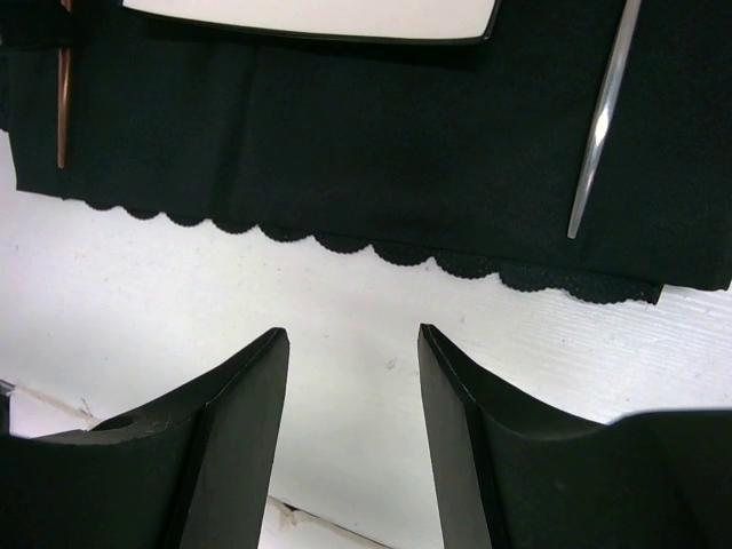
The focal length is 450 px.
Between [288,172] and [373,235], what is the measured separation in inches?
2.46

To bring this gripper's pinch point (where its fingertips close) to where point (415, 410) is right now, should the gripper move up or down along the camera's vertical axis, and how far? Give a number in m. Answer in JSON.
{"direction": "down", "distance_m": 0.057}

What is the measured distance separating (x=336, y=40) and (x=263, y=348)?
0.622 ft

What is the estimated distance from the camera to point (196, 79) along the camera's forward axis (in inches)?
10.84

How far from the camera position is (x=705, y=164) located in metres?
0.186

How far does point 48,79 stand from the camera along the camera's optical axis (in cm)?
31.4

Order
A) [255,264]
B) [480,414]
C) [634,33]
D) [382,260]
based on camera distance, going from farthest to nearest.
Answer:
[255,264], [382,260], [634,33], [480,414]

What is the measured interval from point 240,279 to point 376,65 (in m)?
0.151

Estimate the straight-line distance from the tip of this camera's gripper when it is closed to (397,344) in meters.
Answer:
0.114

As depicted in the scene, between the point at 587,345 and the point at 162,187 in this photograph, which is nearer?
the point at 587,345

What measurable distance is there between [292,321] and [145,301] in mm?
116

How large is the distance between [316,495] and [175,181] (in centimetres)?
22.2

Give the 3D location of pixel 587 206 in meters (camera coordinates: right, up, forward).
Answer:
(0.100, 0.033, 0.206)

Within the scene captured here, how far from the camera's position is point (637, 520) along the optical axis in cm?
3.2

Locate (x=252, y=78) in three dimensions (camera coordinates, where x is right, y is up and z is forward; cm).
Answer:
(-6.8, 11.6, 26.1)

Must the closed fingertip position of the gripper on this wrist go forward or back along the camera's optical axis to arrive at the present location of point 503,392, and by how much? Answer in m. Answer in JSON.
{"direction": "back", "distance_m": 0.061}

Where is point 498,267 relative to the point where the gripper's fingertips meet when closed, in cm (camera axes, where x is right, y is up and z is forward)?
(7.1, 2.5, 8.0)

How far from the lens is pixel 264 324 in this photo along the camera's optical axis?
0.286 meters

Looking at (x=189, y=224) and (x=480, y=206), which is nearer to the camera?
(x=480, y=206)

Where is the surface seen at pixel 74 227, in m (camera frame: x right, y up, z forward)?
(-0.216, 0.037, 0.329)

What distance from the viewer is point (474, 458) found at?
0.225 feet

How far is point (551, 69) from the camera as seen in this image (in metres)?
0.207

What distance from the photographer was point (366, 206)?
247 mm

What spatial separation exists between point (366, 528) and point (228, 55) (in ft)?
0.984

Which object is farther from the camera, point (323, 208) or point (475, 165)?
point (323, 208)

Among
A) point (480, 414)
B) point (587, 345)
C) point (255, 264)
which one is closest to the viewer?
point (480, 414)

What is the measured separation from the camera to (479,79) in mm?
219
